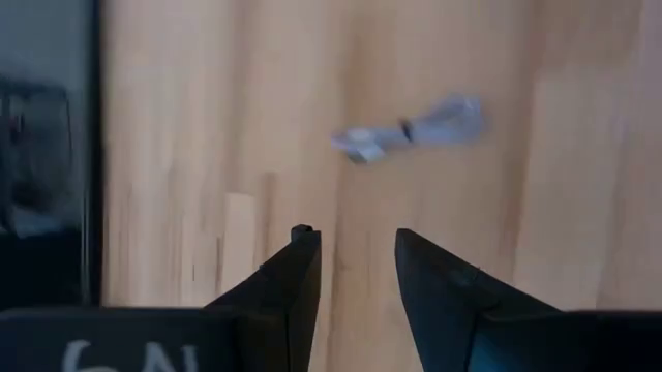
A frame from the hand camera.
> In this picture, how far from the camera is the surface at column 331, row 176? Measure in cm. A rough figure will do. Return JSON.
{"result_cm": 29}
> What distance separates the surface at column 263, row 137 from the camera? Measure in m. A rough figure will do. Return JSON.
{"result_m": 0.33}
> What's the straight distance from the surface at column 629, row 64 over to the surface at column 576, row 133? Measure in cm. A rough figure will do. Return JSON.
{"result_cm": 5}
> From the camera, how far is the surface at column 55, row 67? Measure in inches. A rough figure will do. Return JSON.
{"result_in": 18}
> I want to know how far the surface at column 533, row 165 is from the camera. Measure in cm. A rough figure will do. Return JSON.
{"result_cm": 22}
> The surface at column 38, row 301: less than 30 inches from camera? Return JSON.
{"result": true}
